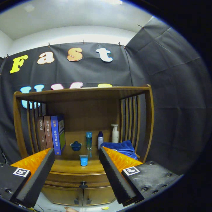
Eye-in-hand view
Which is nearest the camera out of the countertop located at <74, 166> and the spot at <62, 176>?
the spot at <62, 176>
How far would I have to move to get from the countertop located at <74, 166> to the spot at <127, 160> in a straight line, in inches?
roughly 15in
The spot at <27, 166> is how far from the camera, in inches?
roughly 2in
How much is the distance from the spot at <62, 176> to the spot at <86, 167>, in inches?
roughly 5in
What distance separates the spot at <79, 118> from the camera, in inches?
roughly 27in
